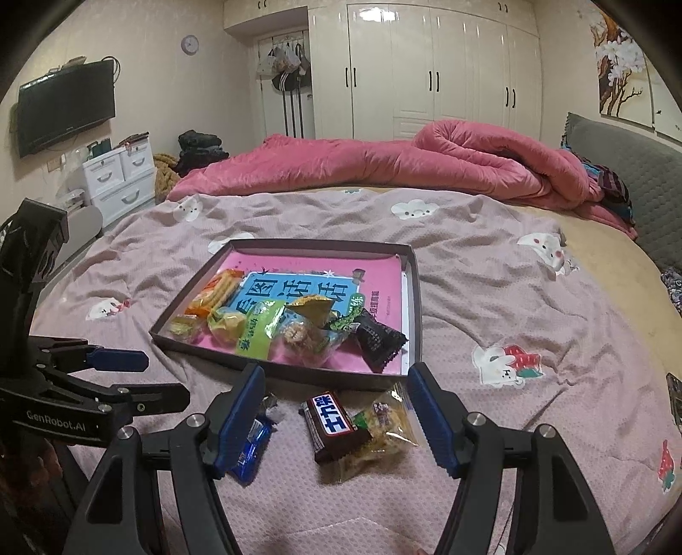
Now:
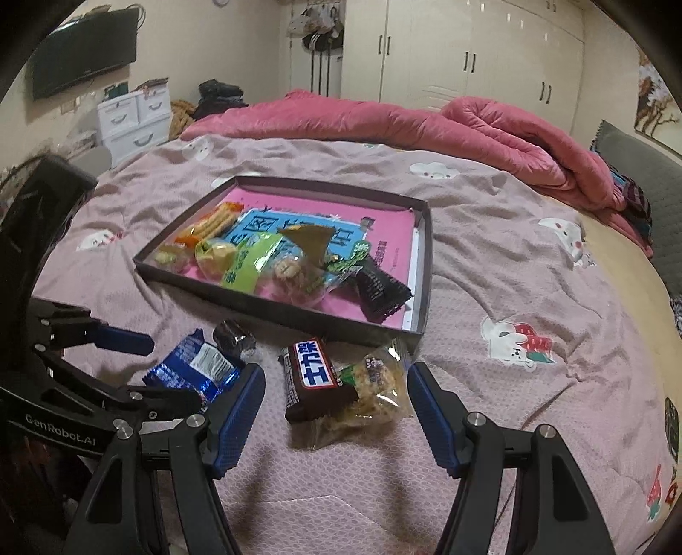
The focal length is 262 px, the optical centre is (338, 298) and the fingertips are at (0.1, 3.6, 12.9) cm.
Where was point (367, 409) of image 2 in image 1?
[380, 445]
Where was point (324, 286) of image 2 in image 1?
[329, 344]
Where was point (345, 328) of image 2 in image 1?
[352, 380]
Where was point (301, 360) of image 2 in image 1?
[320, 413]
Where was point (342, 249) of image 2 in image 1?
[339, 304]
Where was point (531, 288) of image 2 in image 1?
[515, 311]
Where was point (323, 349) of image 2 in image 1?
[337, 401]
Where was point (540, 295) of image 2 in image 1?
[524, 316]
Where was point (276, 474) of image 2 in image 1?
[312, 507]
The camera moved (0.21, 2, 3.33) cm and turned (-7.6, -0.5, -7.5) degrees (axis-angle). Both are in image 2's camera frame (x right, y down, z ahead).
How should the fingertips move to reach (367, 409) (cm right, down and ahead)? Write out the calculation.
In image 1: (380, 445)
Lens distortion: too large to triangulate
Depth ≈ 13.7 cm
Right of the camera ≈ 1.6 cm
Down from the camera ≈ 6.2 cm
From the fingertips = (right, down, depth) - fingertips = (1.6, 6.2, 13.7) - (0.1, 3.6, 12.9) = (1.5, 2.6, 0.8) cm
Between the fingers? no
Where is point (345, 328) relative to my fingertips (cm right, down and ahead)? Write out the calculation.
In image 1: (352, 380)
Lens distortion: too large to triangulate
Depth ≈ 19.1 cm
Right of the camera = (x - centre x) * depth / focal length = (345 - 338) * 19.1 / 262 = 0.5 cm
Down from the camera = (y - centre y) * depth / focal length = (328 - 298) * 19.1 / 262 = 2.2 cm
From the fingertips = (right, down, depth) - fingertips = (0.5, 2.2, 19.1) - (0.1, 3.6, 12.9) = (0.4, -1.4, 6.2) cm
Between the fingers? no
